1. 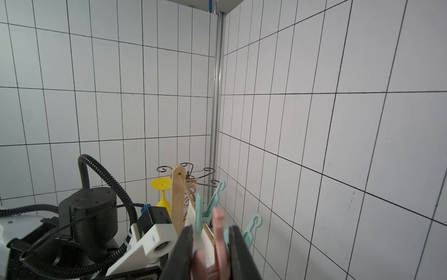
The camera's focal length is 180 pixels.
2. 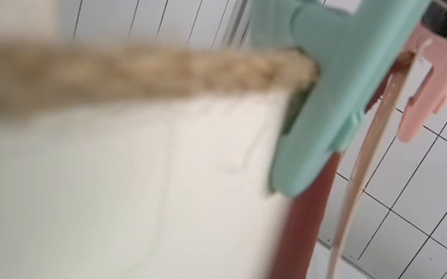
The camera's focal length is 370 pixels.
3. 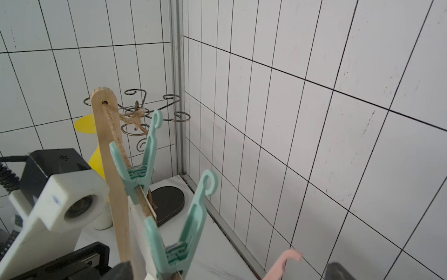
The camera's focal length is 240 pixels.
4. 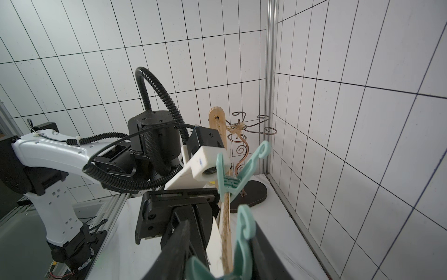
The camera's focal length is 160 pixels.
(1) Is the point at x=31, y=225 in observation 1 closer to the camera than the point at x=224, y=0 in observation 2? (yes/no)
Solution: Yes.
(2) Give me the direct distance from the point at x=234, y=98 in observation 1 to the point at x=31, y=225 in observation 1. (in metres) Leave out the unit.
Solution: 0.633
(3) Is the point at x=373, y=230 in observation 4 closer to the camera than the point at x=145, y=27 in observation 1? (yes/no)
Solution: Yes.
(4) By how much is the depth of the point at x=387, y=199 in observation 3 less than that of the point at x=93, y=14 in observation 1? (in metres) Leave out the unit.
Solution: 0.238
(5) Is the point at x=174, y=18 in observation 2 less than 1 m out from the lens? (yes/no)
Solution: Yes.
